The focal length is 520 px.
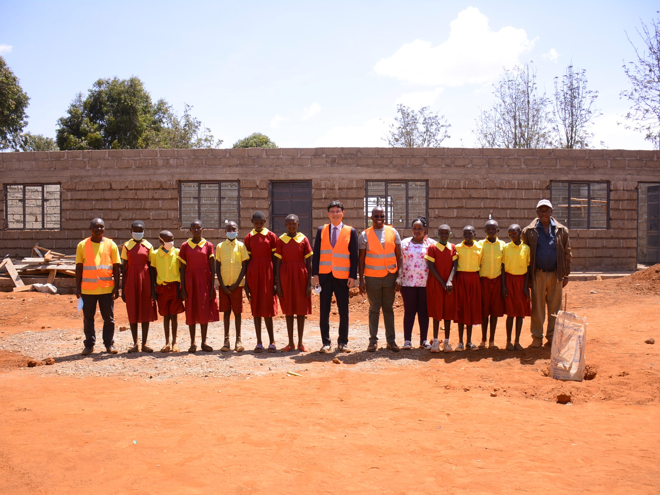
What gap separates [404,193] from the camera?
14908mm

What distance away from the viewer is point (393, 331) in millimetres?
7147

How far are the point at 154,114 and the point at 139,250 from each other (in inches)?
1012

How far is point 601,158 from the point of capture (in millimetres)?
14792

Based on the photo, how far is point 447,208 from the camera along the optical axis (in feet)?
47.3

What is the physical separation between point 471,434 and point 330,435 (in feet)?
3.72

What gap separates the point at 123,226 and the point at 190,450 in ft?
39.3

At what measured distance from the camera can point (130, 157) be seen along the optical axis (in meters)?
14.6

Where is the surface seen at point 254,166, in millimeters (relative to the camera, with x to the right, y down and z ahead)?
(-2075, -2234, 14282)

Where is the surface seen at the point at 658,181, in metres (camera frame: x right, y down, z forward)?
(9.43, -1.90, 15.02)

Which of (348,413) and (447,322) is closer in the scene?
(348,413)

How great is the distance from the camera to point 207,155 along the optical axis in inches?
566

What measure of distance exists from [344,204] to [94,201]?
279 inches

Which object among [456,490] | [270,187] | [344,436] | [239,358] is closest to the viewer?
[456,490]

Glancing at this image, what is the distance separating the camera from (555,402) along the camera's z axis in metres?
5.12

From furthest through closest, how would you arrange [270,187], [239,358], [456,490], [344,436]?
[270,187] → [239,358] → [344,436] → [456,490]

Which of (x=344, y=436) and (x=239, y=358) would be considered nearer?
(x=344, y=436)

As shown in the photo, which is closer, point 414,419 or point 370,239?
point 414,419

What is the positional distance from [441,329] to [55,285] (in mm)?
10310

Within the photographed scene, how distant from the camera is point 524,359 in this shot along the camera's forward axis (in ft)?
22.0

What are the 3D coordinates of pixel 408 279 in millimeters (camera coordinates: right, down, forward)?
(1072, 439, 7110)

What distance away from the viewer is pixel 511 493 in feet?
10.4

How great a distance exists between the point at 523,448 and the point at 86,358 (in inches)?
223
